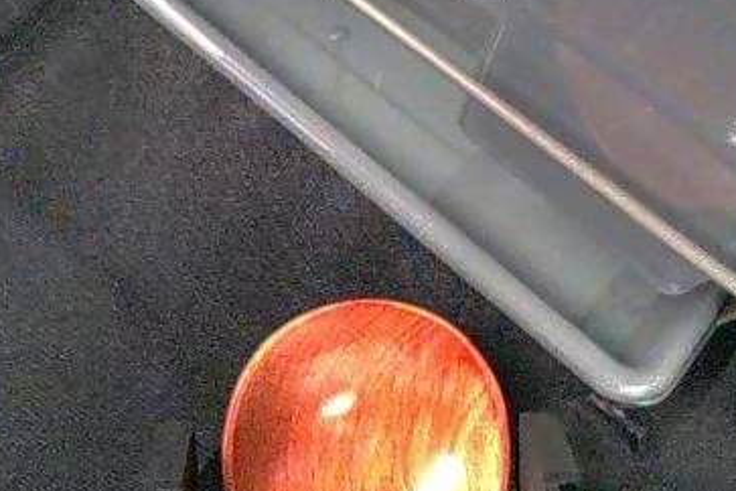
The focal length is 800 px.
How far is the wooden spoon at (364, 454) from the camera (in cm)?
17.0
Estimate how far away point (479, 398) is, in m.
0.170
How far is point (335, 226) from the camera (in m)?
0.204
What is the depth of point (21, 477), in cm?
18.3
